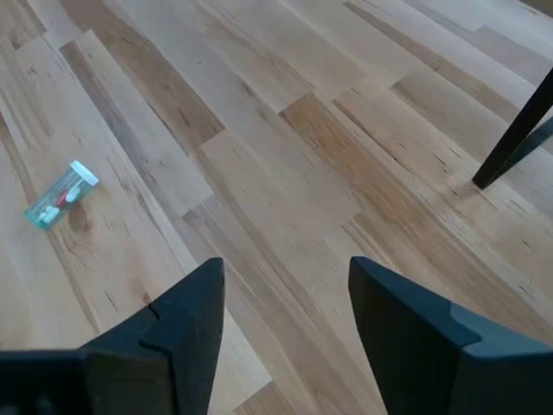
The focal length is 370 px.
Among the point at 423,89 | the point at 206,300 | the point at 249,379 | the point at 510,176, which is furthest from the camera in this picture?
the point at 423,89

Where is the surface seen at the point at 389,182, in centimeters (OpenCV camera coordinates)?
(8.9, -2.0, 29.9)

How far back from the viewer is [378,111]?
0.328m

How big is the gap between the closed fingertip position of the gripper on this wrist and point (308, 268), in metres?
0.171

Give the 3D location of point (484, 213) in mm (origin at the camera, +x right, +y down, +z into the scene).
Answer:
(153, 5, 281)

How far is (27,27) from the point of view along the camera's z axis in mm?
438

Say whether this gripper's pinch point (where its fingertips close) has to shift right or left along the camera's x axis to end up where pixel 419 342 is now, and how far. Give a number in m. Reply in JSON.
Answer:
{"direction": "right", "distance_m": 0.022}

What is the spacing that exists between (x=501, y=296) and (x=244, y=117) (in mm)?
246

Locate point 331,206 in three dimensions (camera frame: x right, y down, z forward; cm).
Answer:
(4.3, 0.0, 29.5)

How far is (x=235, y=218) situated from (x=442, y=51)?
9.66 inches

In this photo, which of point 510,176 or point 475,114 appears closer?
point 510,176

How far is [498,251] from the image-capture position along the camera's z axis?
0.268 metres

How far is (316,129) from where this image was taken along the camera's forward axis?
32.7 cm

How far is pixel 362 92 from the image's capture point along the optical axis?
0.339m

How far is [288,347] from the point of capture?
256 mm

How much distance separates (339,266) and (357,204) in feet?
0.172

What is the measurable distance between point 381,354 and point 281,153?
248 mm

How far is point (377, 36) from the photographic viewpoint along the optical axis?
36.5cm

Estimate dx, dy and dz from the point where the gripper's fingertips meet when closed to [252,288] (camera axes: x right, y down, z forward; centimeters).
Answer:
(-2.3, 4.1, 16.6)

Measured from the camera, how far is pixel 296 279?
275 mm

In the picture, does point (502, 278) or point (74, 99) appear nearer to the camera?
point (502, 278)

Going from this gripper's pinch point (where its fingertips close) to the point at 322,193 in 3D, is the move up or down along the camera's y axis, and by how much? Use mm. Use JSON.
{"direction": "up", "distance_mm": 30}

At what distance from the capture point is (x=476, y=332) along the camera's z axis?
0.065 meters

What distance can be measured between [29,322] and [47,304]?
1.8cm

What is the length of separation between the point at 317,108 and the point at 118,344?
12.03 inches

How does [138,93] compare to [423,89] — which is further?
[138,93]

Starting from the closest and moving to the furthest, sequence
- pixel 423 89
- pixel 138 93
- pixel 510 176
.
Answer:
pixel 510 176 < pixel 423 89 < pixel 138 93
